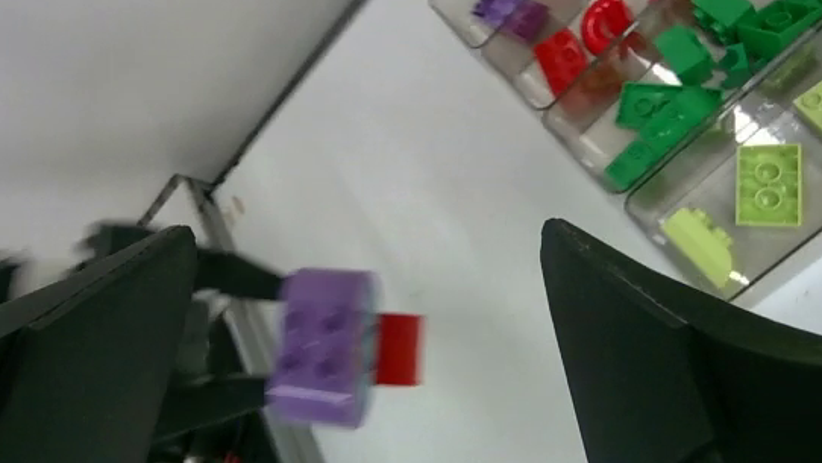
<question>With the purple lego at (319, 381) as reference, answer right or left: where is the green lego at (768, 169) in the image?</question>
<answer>right</answer>
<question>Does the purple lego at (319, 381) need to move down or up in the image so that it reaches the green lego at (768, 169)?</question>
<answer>up</answer>
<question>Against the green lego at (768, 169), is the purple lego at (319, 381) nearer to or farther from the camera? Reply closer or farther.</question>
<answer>closer</answer>
